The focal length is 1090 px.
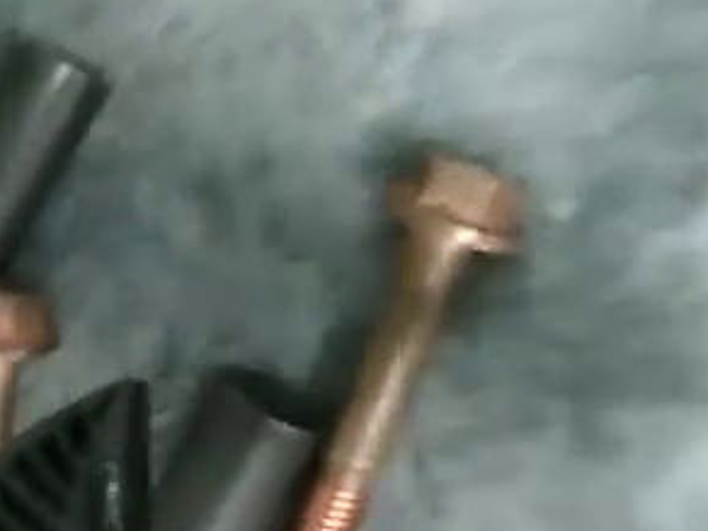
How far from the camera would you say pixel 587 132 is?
0.493ft

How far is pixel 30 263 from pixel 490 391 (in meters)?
0.072

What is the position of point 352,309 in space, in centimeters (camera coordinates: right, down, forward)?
(0.0, 0.6, 15.8)

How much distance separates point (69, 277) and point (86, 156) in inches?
0.75

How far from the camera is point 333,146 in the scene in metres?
0.157

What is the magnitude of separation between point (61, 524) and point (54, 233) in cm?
7.4

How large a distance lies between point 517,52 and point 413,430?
55 mm

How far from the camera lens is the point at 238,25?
158mm

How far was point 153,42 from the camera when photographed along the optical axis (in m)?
0.160

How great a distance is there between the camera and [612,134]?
0.492ft

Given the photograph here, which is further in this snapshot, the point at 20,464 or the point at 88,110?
the point at 88,110

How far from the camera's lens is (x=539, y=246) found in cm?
15.3

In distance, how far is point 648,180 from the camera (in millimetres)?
150

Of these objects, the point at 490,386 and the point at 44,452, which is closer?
the point at 44,452

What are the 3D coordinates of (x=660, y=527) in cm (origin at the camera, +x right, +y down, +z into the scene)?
(4.1, 3.5, 15.4)

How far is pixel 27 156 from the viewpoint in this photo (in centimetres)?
15.3

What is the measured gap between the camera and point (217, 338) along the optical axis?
0.162 meters

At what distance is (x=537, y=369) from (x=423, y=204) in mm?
29

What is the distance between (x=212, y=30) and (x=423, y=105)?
3.3 cm

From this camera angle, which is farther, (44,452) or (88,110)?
(88,110)

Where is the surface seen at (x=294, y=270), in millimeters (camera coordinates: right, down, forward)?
(-9, 1, 160)
